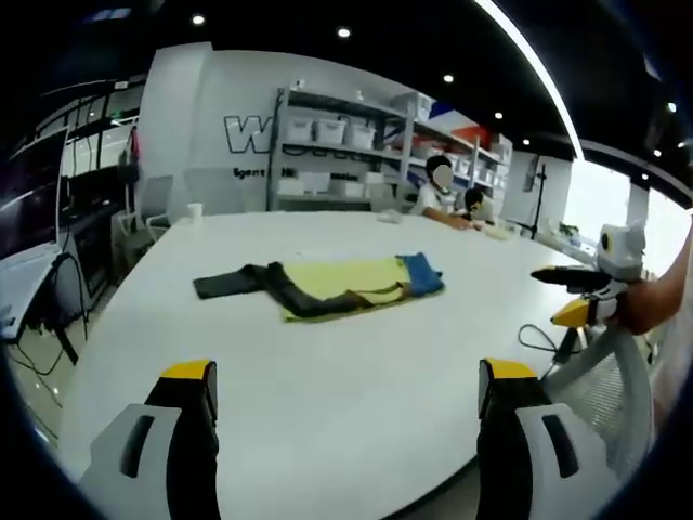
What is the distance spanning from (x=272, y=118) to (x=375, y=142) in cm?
148.2

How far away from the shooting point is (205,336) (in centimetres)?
27.6

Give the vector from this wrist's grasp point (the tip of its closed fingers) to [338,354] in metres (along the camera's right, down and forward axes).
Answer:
(-0.015, 0.078, 0.169)

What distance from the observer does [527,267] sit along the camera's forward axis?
2.569 feet

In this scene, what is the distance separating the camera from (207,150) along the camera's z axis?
6.590 ft

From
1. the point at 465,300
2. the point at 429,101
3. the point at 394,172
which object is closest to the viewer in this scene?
the point at 465,300

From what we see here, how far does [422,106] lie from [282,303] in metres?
3.173

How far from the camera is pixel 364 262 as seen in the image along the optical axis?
1.996 feet

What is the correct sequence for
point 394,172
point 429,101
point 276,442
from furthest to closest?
point 394,172, point 429,101, point 276,442

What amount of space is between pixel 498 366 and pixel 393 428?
16.9 cm

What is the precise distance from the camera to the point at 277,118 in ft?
7.352

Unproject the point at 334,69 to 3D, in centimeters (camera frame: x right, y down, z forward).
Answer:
(-23.1, -255.1, 230.6)

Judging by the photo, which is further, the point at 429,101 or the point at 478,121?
the point at 478,121

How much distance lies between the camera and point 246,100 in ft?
6.594

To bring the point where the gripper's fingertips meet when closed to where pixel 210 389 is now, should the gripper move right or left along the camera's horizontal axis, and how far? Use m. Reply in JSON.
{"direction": "left", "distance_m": 0.055}

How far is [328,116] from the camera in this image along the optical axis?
2539mm

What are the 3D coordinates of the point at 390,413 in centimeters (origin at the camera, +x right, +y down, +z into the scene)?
(4.4, 17.0, 21.2)

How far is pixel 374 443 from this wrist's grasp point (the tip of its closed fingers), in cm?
14.4

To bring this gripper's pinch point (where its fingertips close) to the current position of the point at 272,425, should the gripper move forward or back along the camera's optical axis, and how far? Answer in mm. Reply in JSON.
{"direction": "forward", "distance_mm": 54}

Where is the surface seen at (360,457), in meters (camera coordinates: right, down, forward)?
(0.008, 0.188, 0.158)

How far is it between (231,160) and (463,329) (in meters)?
2.748

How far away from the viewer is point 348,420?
0.199m

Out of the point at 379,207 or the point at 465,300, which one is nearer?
the point at 465,300

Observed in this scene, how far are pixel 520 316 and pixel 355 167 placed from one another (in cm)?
295.5

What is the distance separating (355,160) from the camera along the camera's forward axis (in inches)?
116.62

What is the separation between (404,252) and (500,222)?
1648mm

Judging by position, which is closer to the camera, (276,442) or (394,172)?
(276,442)
